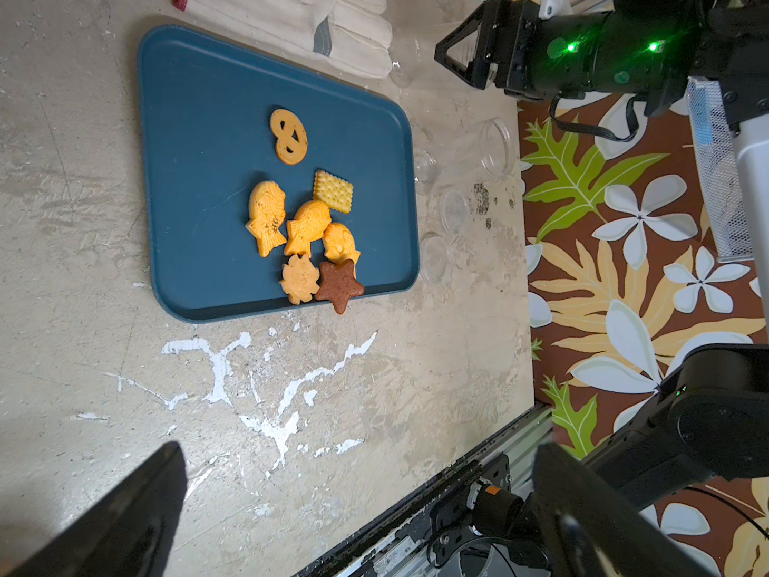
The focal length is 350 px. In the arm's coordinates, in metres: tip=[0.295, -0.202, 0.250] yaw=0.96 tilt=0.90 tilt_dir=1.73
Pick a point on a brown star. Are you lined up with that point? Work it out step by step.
Brown star: pixel (340, 287)
Where the gripper would land if lowered vertically: (153, 365)
Gap right in the picture ≈ 0.156 m
Gap up in the picture ≈ 0.059 m
Picture right, in the arm's axes = (cos(yaw), sin(yaw)) = (cos(0.96), sin(0.96)) = (0.574, 0.819)
Picture up, in the arm's axes = (-sin(yaw), cos(yaw)) = (-0.819, 0.574)
Move = gap right × picture right + gap up × picture up = 0.156 × (0.574, 0.819) + 0.059 × (-0.819, 0.574) = (0.041, 0.162) m
Goal = tip + move = (0.295, -0.202) + (0.041, 0.162) = (0.336, -0.040) m
Distance to move = √(0.041² + 0.162²) = 0.167 m
Lined up (within 0.02 m)? 0.167 ≥ 0.02, so no
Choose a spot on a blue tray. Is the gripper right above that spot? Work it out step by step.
Blue tray: pixel (214, 89)
Where the gripper would land if lowered vertically: (153, 365)
Gap right in the picture ≈ 0.032 m
Gap up in the picture ≈ 0.215 m
Picture right, in the arm's axes = (cos(yaw), sin(yaw)) = (cos(0.96), sin(0.96)) = (0.574, 0.819)
Picture up, in the arm's axes = (-sin(yaw), cos(yaw)) = (-0.819, 0.574)
Move = gap right × picture right + gap up × picture up = 0.032 × (0.574, 0.819) + 0.215 × (-0.819, 0.574) = (-0.158, 0.150) m
Goal = tip + move = (0.295, -0.202) + (-0.158, 0.150) = (0.137, -0.052) m
Distance to move = √((-0.158)² + 0.150²) = 0.218 m
Lined up (within 0.02 m)? 0.218 ≥ 0.02, so no
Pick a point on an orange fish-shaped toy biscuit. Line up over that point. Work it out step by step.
Orange fish-shaped toy biscuit: pixel (305, 230)
Where the gripper would land if lowered vertically: (153, 365)
Gap right in the picture ≈ 0.119 m
Gap up in the picture ≈ 0.110 m
Picture right, in the arm's axes = (cos(yaw), sin(yaw)) = (cos(0.96), sin(0.96)) = (0.574, 0.819)
Picture up, in the arm's axes = (-sin(yaw), cos(yaw)) = (-0.819, 0.574)
Move = gap right × picture right + gap up × picture up = 0.119 × (0.574, 0.819) + 0.110 × (-0.819, 0.574) = (-0.022, 0.161) m
Goal = tip + move = (0.295, -0.202) + (-0.022, 0.161) = (0.273, -0.041) m
Distance to move = √((-0.022)² + 0.161²) = 0.162 m
Lined up to begin with (within 0.02 m)? 0.162 ≥ 0.02, so no
